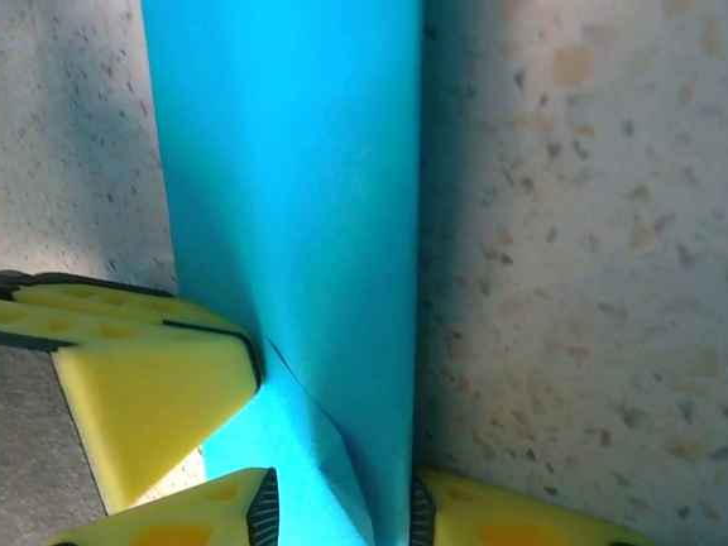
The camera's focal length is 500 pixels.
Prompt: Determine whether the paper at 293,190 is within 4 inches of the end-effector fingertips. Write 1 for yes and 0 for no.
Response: 1

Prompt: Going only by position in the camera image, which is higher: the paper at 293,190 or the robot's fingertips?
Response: the paper at 293,190

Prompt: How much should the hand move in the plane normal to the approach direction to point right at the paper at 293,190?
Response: left 0.3 inches, up 2.0 inches

